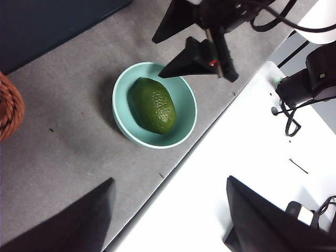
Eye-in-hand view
(1) the depth at the spot at pixel (x=103, y=12) in millimeters? A rough figure will do.
Solution: 375 millimetres
(2) the depth at the spot at pixel (x=303, y=229) in millimeters? A rough figure will do.
Solution: 74 millimetres
(3) the depth at the spot at pixel (x=49, y=110) in millimeters? A rough figure will do.
Solution: 304 millimetres
(4) the depth at the spot at pixel (x=2, y=211) in millimeters? A rough figure will do.
Solution: 258 millimetres
(5) the depth at the spot at pixel (x=62, y=27) in millimeters? A rough figure will do.
Solution: 339 millimetres
